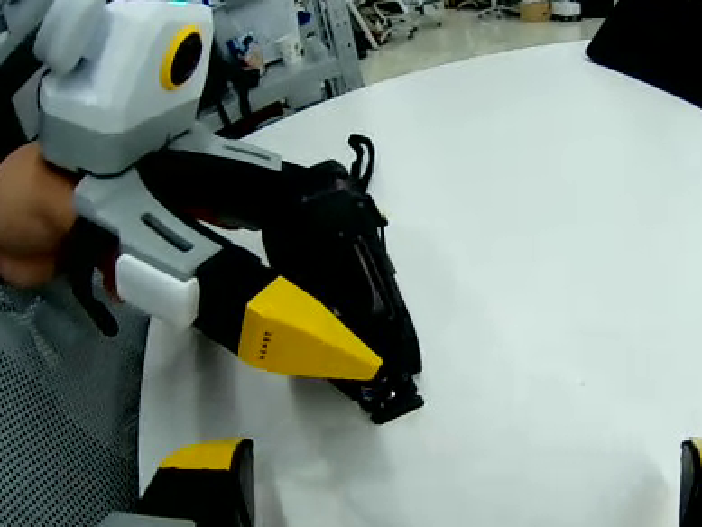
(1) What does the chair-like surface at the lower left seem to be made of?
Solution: Grey mesh fabric
(2) In terms of distance from the camera, by what margin does the surface at column 388, row 242 exceed the tape measure at column 336, row 246? Give it in centimeters.
Solution: 10.3 centimeters.
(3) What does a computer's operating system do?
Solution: It manages the computer's hardware and lets other programs run.
(4) The tape measure at column 336, row 246 and the surface at column 289, row 166: distance? Give it in centimeters.
Solution: 8.7 centimeters.
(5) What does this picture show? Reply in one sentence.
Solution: A grey, black and yellow gripper-like device is held over a white table next to a black object, with a cluttered room behind.
(6) What's the straight distance from the surface at column 264, row 363 over to the surface at column 295, row 367? Give it in centimeters.
Solution: 1.1 centimeters.
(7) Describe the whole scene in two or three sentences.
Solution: A white table with a curved edge fills most of the view, and a grey and black device with a yellow tip reaches in from the left beside a black object. Parts of another black and yellow gripper show along the bottom edge. In the background are a ladder-like metal frame, chairs and boxes on a pale floor.
(8) Estimate the distance from the camera to the surface at column 289, row 166. Give it in centimeters.
Solution: 20.6 centimeters.
